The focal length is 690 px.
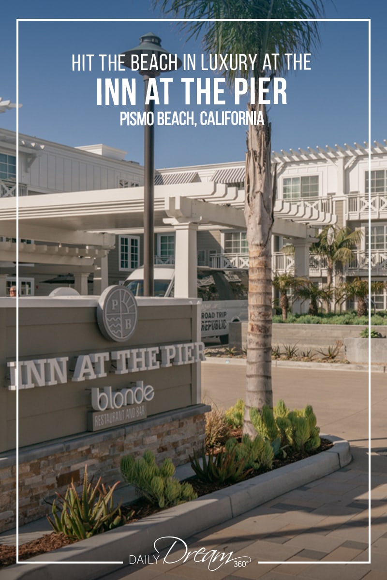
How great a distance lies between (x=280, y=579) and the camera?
5047 mm

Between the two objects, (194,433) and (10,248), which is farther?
(10,248)

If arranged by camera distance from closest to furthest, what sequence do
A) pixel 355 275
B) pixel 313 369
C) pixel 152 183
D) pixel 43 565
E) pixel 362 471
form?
pixel 43 565
pixel 362 471
pixel 152 183
pixel 313 369
pixel 355 275

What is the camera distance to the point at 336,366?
17516 mm

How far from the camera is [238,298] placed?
24891 millimetres

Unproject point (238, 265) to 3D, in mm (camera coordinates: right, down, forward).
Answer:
(2191, -1183, 33281)

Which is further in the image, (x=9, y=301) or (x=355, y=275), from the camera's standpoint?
(x=355, y=275)

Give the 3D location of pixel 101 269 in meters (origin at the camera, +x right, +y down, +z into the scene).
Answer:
(-3.45, -0.75, 25.72)

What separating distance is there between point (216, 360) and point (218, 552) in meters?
13.7

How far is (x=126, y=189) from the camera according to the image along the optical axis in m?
17.7

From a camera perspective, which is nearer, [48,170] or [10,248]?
[10,248]

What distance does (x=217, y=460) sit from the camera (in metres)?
7.29

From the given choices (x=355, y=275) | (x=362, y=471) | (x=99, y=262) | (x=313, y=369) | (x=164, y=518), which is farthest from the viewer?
(x=355, y=275)

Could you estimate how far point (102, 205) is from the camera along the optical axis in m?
18.4

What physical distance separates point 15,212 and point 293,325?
28.5 ft

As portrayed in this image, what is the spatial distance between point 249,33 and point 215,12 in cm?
52

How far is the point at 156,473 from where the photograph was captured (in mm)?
6551

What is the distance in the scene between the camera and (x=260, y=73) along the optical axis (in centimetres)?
872

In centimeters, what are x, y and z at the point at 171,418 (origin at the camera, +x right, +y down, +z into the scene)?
(-26, 150, 802)

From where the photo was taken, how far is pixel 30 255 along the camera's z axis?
70.5ft

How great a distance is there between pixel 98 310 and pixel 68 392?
2.97 feet

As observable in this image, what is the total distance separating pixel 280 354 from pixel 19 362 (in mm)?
14237

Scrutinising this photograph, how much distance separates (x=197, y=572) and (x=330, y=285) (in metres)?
20.8
